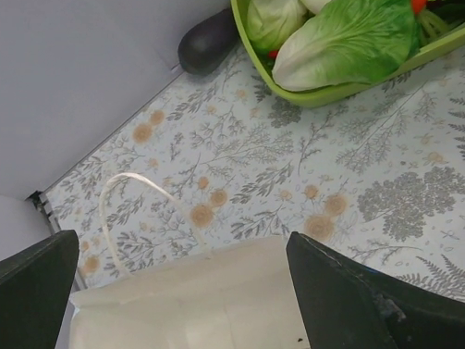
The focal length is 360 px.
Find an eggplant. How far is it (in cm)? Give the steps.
Position in the image: (208, 43)
Edge pixels: (198, 24), (221, 62)
Span in pixels = sqrt((221 - 198)^2 + (62 - 24)^2) = 44 px
True span: about 7.2 cm
Distance from the camera = focal length * true span / span in pixels = 360 * 7.2 / 44 = 58.9 cm
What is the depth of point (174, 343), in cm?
53.3
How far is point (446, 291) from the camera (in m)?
0.444
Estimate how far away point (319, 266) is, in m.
0.116
